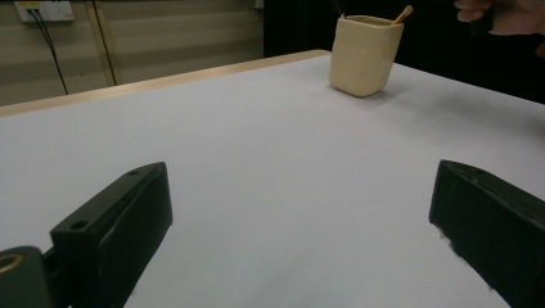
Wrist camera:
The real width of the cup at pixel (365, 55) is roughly 9 centimetres.
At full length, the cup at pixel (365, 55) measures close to 14 centimetres.
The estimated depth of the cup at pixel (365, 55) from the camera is 41 centimetres.
